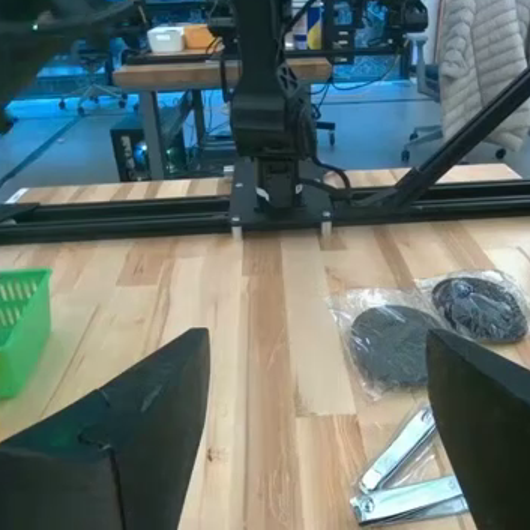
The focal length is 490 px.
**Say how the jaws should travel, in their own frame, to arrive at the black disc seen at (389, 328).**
8.1 centimeters right, 13.6 centimeters down and 27.3 centimeters forward

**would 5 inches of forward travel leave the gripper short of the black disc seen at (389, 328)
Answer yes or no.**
yes

